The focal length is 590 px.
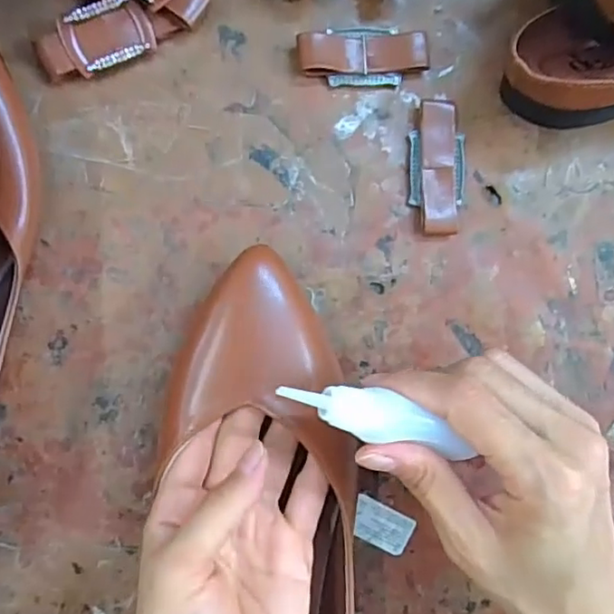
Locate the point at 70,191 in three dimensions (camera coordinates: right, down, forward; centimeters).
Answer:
(-11.1, -5.4, 27.8)

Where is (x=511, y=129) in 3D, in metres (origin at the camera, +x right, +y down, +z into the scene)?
(0.108, -0.094, 0.312)

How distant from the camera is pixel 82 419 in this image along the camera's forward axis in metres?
0.280

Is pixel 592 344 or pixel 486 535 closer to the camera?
pixel 486 535

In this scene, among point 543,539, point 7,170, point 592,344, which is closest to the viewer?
point 543,539

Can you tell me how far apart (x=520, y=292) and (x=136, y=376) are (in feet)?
0.659

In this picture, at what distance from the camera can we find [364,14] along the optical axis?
30.0 centimetres

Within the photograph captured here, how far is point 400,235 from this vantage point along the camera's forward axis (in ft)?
0.992

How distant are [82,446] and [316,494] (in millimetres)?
113

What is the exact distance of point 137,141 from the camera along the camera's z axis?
28.2 cm

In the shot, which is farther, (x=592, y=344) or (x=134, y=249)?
(x=592, y=344)

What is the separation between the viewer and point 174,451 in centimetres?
25.0

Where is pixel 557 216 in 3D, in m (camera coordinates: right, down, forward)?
(0.134, -0.048, 0.316)

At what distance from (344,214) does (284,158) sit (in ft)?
0.134

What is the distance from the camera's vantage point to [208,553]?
8.33 inches

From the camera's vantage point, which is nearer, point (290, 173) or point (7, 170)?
point (7, 170)

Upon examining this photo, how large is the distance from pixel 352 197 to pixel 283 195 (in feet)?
0.116

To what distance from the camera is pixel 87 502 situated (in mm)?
279

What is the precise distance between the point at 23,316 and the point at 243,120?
0.458 feet

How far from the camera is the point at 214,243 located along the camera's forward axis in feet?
0.938

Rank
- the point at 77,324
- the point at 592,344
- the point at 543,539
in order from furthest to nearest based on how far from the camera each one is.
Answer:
the point at 592,344
the point at 77,324
the point at 543,539

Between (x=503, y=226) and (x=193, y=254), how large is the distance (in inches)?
6.34

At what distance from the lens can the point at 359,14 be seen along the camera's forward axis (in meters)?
0.299
